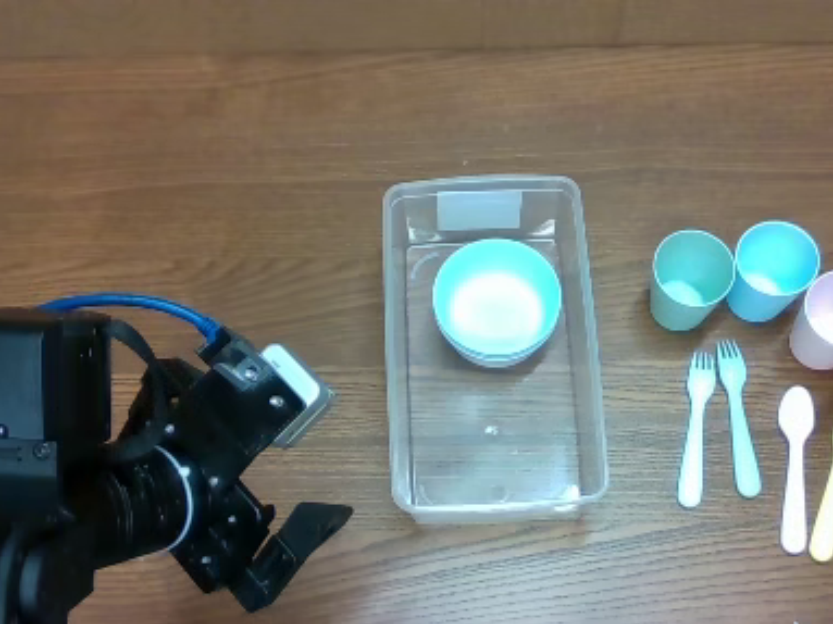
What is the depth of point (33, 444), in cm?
41.7
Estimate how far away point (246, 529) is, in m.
0.511
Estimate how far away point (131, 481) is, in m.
0.486
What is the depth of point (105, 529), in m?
0.460
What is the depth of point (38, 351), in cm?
41.2
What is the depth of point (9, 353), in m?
0.412
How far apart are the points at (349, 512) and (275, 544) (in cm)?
6.7
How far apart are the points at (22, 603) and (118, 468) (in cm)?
12.4
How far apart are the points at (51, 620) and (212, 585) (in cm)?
13.2
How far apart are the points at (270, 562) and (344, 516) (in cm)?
6.2
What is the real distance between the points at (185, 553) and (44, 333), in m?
0.166
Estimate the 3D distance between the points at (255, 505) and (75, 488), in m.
0.090
